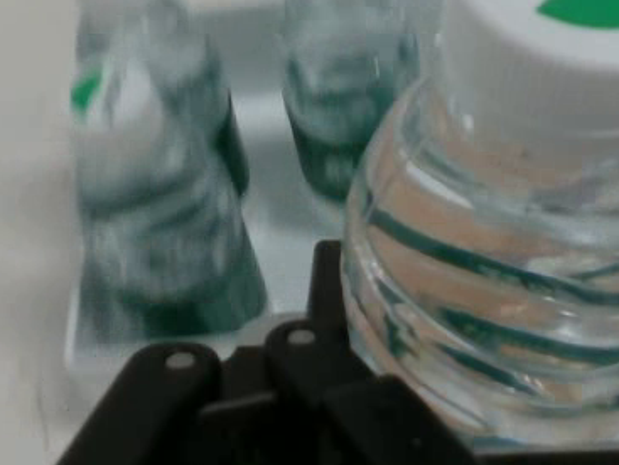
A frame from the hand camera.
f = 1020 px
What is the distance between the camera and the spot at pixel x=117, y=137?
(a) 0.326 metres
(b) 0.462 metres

a

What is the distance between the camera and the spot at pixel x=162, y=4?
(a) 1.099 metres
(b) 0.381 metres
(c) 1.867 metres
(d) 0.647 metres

b

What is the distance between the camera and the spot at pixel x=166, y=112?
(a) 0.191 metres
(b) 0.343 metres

b

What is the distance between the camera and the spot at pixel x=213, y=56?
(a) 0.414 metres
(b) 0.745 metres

a

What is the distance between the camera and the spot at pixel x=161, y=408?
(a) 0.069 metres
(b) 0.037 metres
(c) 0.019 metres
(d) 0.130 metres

d

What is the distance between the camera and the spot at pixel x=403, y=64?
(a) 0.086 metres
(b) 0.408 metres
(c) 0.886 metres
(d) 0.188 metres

b

